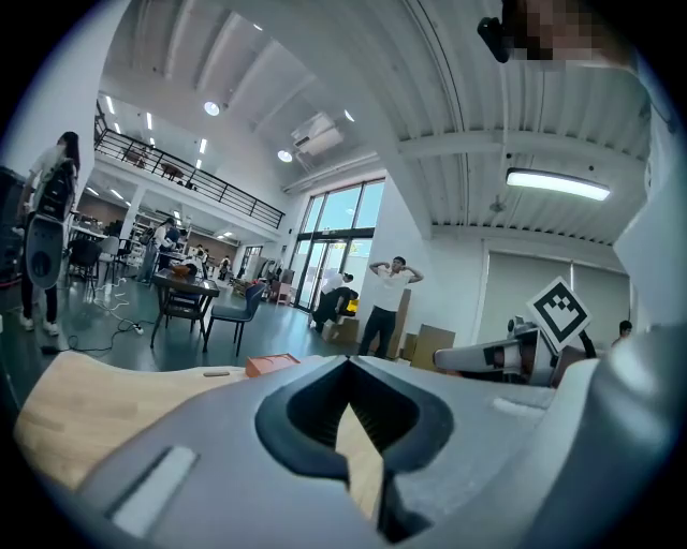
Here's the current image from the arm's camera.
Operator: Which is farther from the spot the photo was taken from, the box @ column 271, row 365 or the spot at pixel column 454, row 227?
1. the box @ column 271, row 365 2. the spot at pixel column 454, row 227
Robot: 2
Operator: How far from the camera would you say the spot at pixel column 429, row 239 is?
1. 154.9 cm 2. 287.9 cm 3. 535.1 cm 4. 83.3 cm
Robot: 2
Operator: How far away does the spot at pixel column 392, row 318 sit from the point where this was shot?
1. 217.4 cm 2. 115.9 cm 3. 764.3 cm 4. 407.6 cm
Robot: 1
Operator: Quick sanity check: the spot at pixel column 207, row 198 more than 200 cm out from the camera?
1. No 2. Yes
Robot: 2
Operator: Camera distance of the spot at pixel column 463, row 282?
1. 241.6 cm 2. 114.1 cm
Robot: 1
